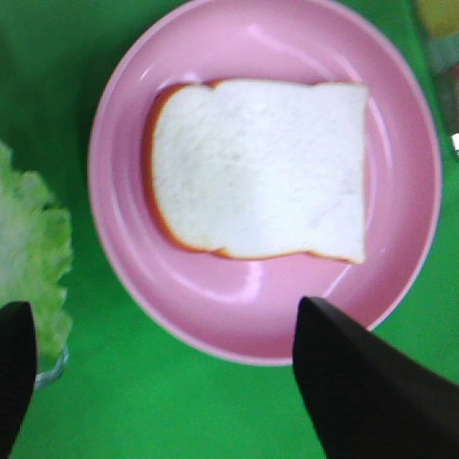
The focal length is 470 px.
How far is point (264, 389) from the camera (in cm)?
29.0
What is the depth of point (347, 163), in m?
0.27
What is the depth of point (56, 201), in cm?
25.0
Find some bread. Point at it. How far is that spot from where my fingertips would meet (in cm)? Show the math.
Where the fingertips would meet: at (163, 332), depth ≈ 12.1 cm
Bread: at (253, 162), depth ≈ 25.2 cm
Forward = object depth − fingertip depth = 25.2 − 12.1 = 13.1 cm
Right of the fingertips ≈ 4.8 cm
Down from the fingertips ≈ -5.7 cm
Distance = √(forward² + right² + down²) = √(13.1² + 4.8² + (-5.7)²) = 15.1 cm
